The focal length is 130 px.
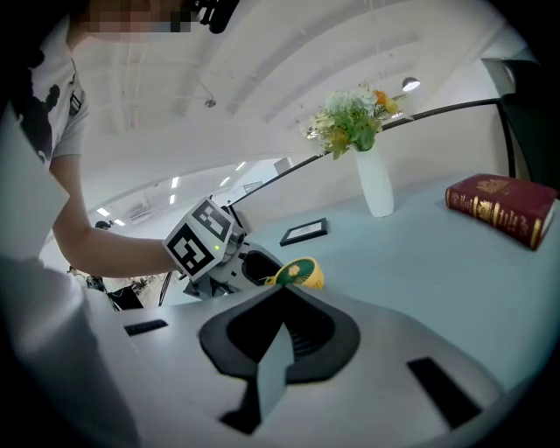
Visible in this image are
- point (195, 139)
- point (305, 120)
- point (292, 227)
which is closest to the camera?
point (292, 227)

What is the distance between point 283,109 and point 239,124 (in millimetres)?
1464

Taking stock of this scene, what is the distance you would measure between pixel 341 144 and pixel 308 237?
10.30 inches

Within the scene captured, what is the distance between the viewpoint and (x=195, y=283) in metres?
0.14

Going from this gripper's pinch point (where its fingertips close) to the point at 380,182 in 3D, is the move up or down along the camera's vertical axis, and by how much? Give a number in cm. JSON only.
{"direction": "up", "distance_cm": 14.5}

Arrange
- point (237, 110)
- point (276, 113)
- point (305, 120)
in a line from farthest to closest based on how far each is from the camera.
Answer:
point (305, 120) → point (276, 113) → point (237, 110)

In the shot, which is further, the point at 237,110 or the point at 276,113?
the point at 276,113

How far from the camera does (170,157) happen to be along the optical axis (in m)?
2.13

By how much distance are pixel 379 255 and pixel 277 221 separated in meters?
0.64

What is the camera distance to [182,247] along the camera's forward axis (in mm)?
126

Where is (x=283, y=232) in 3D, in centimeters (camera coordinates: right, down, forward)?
(-0.1, 5.0, 54.9)

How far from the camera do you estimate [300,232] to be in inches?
17.11

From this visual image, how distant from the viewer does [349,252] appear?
0.796 ft

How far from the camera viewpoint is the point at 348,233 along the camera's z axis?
0.31 meters

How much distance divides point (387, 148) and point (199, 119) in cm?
393.6

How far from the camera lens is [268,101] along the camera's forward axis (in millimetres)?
2999

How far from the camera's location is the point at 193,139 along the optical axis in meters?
2.47

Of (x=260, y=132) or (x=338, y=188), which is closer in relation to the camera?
(x=338, y=188)

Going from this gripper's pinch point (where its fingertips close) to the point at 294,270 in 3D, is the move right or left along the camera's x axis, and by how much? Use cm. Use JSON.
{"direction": "right", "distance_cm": 2.3}

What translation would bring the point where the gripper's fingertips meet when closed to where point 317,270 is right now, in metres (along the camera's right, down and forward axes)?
(0.054, 0.020, 0.073)

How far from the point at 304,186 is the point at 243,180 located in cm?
579.8

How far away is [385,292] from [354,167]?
52.2cm

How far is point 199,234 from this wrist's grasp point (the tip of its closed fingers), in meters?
0.09

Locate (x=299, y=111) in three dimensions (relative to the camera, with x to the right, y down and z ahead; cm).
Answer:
(51.8, -365.2, 367.5)

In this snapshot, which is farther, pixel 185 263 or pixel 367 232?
pixel 367 232

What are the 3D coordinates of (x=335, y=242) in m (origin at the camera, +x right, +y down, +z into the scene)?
(0.122, 0.053, 0.298)

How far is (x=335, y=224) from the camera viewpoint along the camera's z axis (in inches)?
15.55
